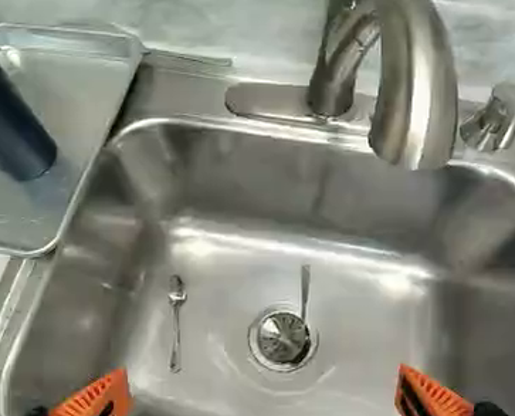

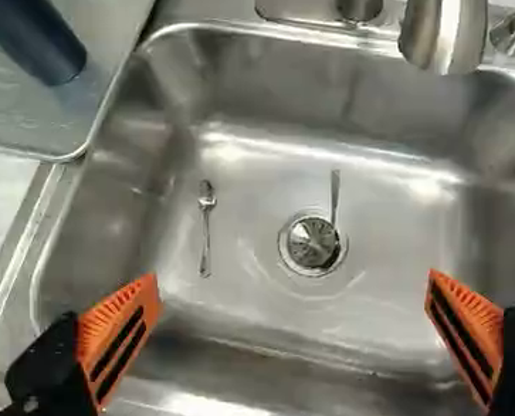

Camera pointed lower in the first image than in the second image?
No
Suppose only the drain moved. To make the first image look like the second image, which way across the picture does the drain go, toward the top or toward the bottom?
Toward the top
